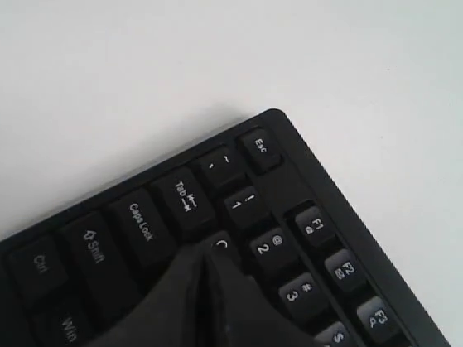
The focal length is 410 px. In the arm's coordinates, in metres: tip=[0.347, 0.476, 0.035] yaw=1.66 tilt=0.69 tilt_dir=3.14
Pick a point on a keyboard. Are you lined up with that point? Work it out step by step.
Keyboard: at (248, 192)
Where the gripper would land if lowered vertically: (189, 304)
Error right in the picture ≈ 0.021 m
Error up in the picture ≈ 0.042 m
Picture right, in the arm's axes = (cos(yaw), sin(yaw)) = (cos(1.66), sin(1.66)) = (-0.089, 0.996)
Picture up, in the arm's axes = (-sin(yaw), cos(yaw)) = (-0.996, -0.089)
Move = error right * picture right + error up * picture up = 0.021 * (-0.089, 0.996) + 0.042 * (-0.996, -0.089) = (-0.044, 0.017) m
New position = tip + move = (0.347, 0.476) + (-0.044, 0.017) = (0.303, 0.493) m
Length of the move = sqrt((-0.044)^2 + 0.017^2) = 0.047 m
Lined up (within 0.02 m)? 0.047 >= 0.02, so no
